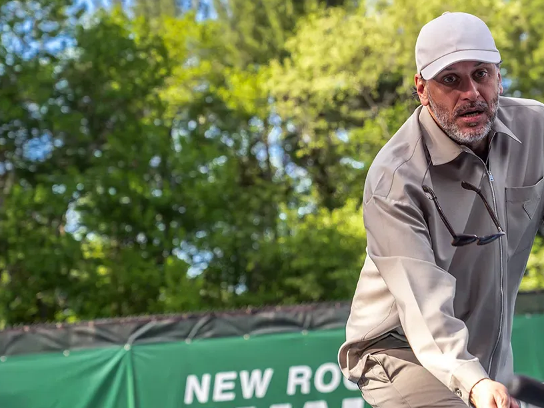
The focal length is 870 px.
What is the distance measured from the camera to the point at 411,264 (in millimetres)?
2498

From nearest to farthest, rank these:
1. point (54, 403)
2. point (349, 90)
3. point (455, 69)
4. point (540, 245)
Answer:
point (455, 69) → point (54, 403) → point (540, 245) → point (349, 90)

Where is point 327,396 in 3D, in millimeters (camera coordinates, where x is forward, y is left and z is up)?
(7025, -446, -1556)

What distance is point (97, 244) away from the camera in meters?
27.6

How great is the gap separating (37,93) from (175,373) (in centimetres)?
2023

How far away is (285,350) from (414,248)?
4.73 meters

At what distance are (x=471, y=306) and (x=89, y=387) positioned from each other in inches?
186

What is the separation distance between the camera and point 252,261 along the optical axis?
27147 millimetres

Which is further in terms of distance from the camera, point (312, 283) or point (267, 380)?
point (312, 283)

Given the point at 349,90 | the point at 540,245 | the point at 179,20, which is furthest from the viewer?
the point at 179,20

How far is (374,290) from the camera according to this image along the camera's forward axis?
286cm

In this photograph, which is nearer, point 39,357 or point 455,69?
point 455,69

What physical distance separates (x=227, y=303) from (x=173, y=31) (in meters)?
13.1

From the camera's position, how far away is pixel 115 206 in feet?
87.3

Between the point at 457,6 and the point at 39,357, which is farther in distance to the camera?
the point at 457,6

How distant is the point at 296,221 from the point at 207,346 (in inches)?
867

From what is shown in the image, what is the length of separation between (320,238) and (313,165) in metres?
6.00

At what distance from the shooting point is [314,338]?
7.16 meters

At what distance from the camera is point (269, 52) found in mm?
35388

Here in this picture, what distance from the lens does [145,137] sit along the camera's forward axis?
2712 cm

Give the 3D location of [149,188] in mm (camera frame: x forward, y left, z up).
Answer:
(27019, 3776, 487)

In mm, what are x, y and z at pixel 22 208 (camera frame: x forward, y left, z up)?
(25341, 7174, -121)

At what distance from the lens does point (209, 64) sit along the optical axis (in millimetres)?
33612
